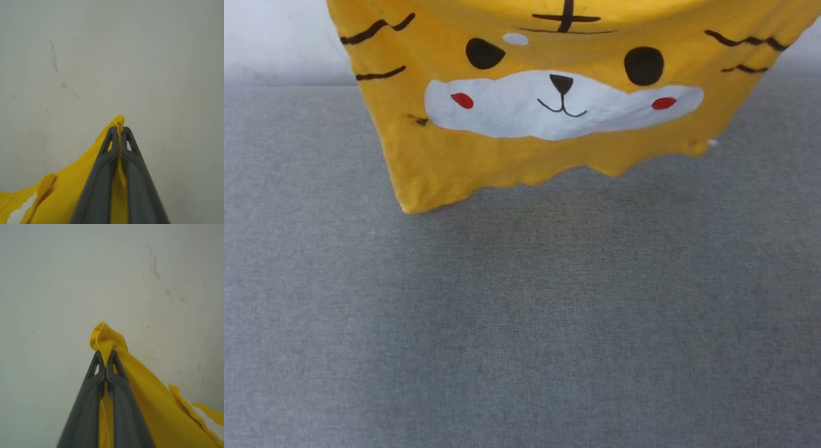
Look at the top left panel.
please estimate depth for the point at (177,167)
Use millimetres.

The estimated depth of the point at (177,167) from the camera is 413 mm.

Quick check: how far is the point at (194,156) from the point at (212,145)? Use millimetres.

distance from the point at (194,156) to the point at (212,145) is roughly 52 mm

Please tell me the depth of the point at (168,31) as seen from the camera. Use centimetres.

The estimated depth of the point at (168,31) from the camera is 36.4 cm.

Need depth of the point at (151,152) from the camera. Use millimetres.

The depth of the point at (151,152) is 423 mm.

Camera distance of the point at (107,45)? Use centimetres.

The camera sees the point at (107,45) at a depth of 40.1 cm.

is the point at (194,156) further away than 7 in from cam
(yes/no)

Yes

